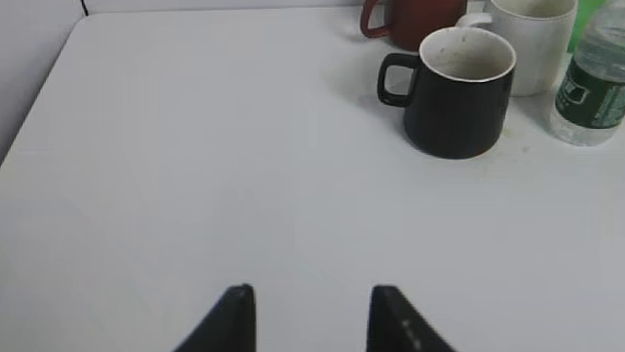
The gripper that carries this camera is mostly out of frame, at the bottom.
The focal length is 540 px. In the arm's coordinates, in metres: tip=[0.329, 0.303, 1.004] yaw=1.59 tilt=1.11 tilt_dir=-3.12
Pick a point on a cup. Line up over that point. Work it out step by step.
Cup: pixel (455, 103)
Where the gripper would land: below the picture
Error right in the picture ≈ 0.126 m
Error up in the picture ≈ 0.296 m
Picture right, in the arm's axes = (cos(yaw), sin(yaw)) = (cos(1.59), sin(1.59)) = (-0.019, 1.000)
Picture up, in the arm's axes = (-sin(yaw), cos(yaw)) = (-1.000, -0.019)
Move = error right × picture right + error up × picture up = 0.126 × (-0.019, 1.000) + 0.296 × (-1.000, -0.019) = (-0.298, 0.120) m
New position = tip + move = (0.329, 0.303) + (-0.298, 0.120) = (0.031, 0.423) m
Distance to move = √((-0.298)² + 0.120²) = 0.321 m
Lined up already (within 0.02 m)? 0.321 ≥ 0.02, so no
